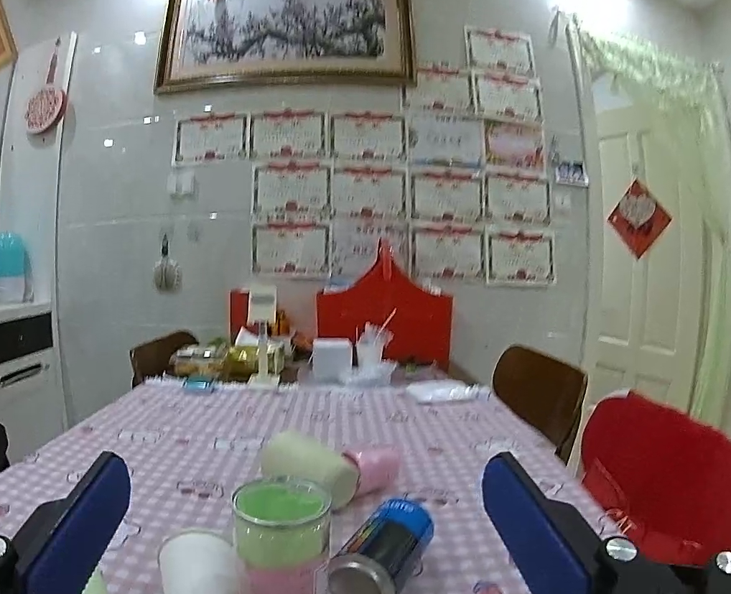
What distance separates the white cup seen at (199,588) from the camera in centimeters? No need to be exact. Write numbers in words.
twenty-five centimetres
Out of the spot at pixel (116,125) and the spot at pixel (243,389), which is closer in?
the spot at pixel (243,389)
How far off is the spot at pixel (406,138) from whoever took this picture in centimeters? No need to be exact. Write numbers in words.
one hundred fifty centimetres
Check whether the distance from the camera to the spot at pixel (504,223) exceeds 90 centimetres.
yes
